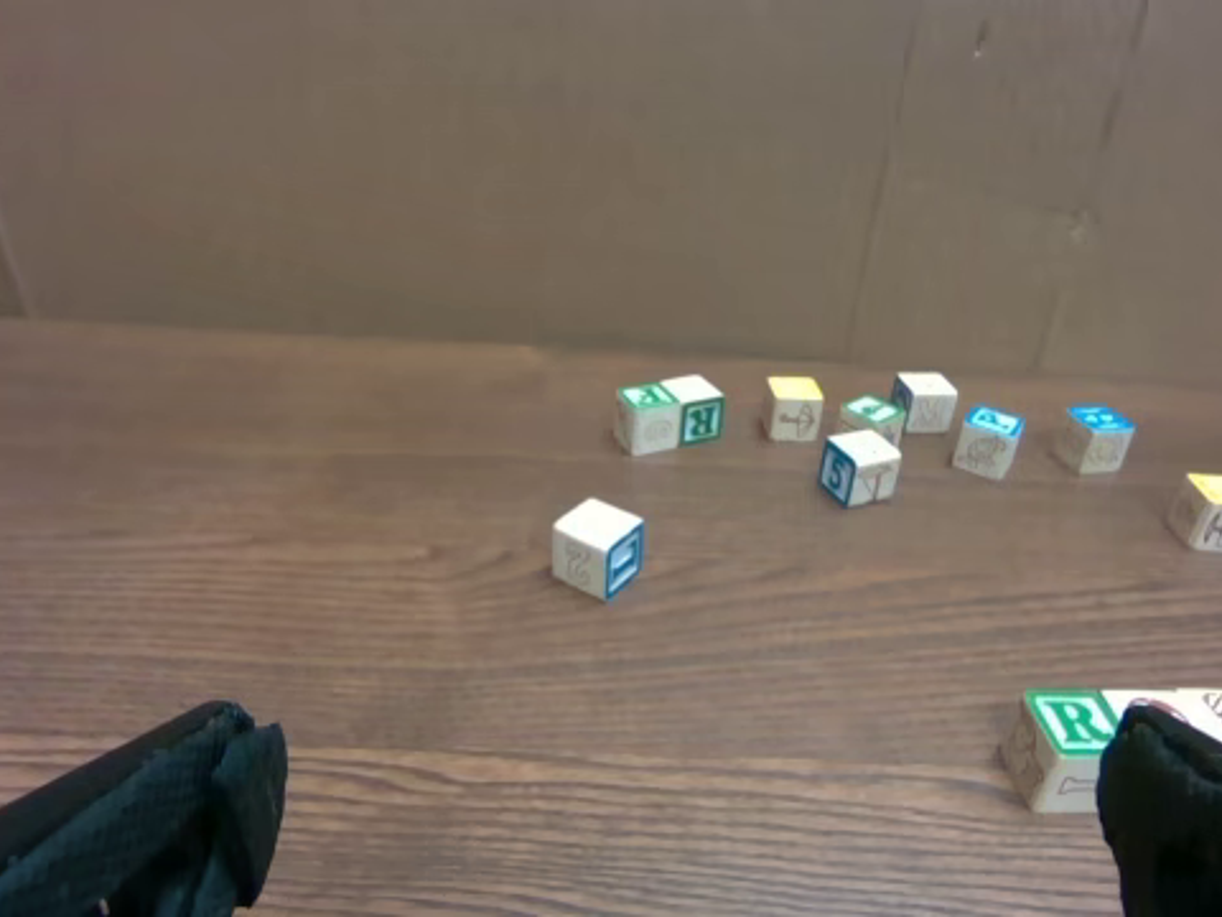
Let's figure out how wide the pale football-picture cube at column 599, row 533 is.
About 4.5 cm
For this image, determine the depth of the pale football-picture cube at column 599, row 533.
About 36.7 cm
